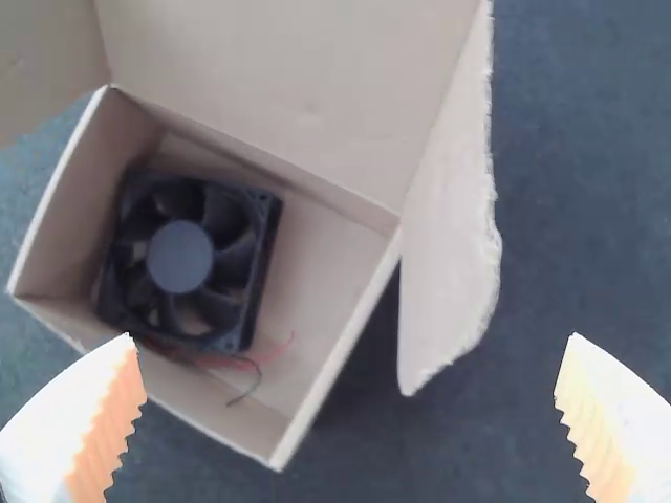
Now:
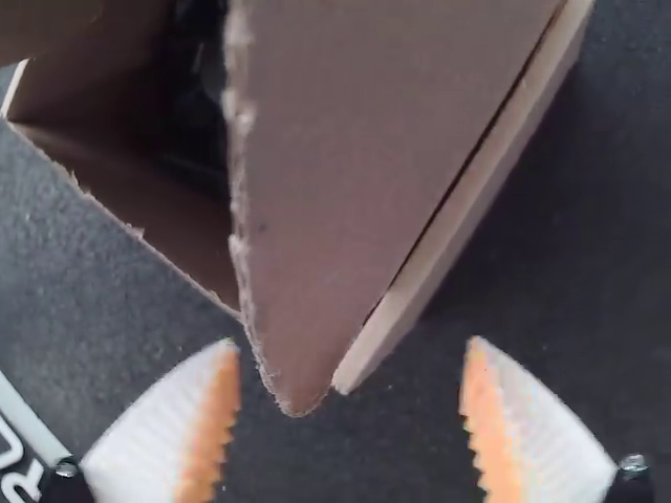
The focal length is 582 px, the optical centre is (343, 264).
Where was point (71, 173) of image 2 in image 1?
[79, 342]
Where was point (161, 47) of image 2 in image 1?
[112, 240]
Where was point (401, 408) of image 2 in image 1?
[308, 487]
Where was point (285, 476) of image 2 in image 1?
out of view
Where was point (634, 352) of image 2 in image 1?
[469, 430]
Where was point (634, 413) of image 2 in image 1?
[477, 471]
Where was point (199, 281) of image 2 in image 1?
[185, 412]
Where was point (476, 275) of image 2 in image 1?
[348, 394]
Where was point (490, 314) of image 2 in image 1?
[361, 419]
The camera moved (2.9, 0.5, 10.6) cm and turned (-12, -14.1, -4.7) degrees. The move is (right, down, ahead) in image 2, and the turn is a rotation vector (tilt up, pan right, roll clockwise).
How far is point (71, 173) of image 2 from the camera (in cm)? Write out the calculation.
Match in image 1: (79, 342)
Lens distortion: too large to triangulate
Depth ≈ 17.6 cm
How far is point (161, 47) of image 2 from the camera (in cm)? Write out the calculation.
Match in image 1: (112, 240)
Lens distortion: too large to triangulate
Depth ≈ 23.3 cm
